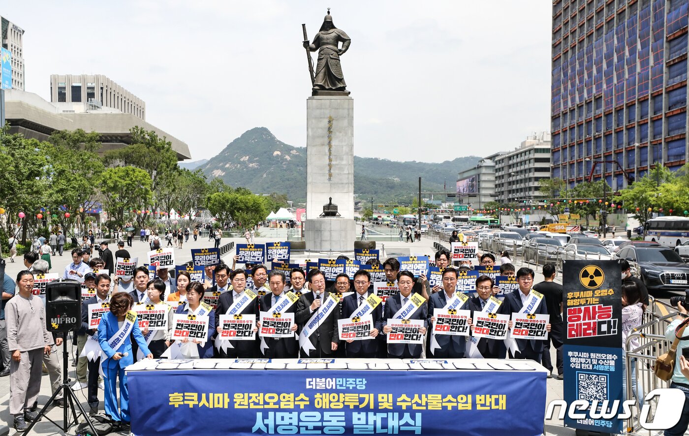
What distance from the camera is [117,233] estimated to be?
52.2 m

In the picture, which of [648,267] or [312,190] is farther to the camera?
[312,190]

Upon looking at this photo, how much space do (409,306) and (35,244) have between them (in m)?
30.3

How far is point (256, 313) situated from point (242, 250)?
6215 mm

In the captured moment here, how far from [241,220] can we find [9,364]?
177ft

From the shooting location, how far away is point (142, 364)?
627cm

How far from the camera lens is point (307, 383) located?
6.01 metres

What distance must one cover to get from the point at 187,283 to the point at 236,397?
3295mm

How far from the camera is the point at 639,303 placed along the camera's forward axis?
7941 millimetres

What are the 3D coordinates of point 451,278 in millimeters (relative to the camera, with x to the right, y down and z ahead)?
(1610, 914, 8055)

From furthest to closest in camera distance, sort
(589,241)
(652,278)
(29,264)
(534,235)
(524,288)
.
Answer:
(534,235)
(589,241)
(652,278)
(29,264)
(524,288)

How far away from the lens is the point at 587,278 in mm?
6441

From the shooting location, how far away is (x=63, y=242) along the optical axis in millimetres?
37375

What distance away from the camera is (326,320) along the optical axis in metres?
7.77

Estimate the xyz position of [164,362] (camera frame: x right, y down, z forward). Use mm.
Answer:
(-2146, 1725, 6371)

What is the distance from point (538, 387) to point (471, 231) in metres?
55.4

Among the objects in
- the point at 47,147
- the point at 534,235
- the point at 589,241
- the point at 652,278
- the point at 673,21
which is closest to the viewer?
the point at 652,278

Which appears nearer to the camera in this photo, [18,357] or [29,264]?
[18,357]

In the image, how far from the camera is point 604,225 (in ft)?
198

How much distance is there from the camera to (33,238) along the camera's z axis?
3838cm

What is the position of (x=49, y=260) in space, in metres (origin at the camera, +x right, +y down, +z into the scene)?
(-10.65, 1.52, 19.33)

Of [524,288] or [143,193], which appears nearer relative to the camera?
[524,288]

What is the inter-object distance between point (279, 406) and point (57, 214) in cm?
4077
